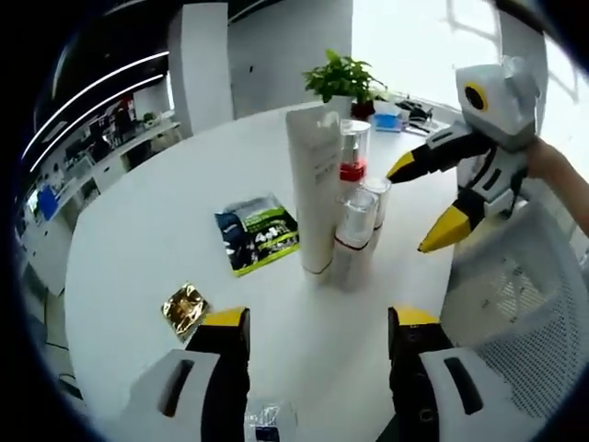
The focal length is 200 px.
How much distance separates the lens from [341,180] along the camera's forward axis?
169 mm

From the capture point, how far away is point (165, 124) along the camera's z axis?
1.82 meters

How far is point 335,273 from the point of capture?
0.676 feet

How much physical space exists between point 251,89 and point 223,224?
3.19 meters

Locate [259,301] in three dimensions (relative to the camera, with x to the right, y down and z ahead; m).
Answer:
(-0.064, 0.087, 0.210)

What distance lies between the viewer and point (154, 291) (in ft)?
0.67

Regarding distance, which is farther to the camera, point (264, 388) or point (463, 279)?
point (463, 279)

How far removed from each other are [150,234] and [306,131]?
0.38m

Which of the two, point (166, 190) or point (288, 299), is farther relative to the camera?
point (166, 190)

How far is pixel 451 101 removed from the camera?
1385 mm

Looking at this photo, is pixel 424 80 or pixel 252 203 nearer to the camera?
pixel 252 203

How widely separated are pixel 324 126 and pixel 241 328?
0.419ft

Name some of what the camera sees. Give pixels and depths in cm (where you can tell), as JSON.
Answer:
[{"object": "potted plant", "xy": [346, 81], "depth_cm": 69.5}, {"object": "gold foil packet", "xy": [185, 308], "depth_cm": 19.3}, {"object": "red band", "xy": [352, 172]}, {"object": "green-and-black sachet", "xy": [259, 231], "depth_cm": 28.9}, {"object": "tall white tube", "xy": [314, 189], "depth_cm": 13.1}]

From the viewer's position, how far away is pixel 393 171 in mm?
201

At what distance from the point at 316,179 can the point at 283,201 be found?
9.03 inches

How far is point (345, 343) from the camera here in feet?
0.57

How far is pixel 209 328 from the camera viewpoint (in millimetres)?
80

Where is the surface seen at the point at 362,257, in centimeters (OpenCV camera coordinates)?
(4.4, 2.8, 17.5)
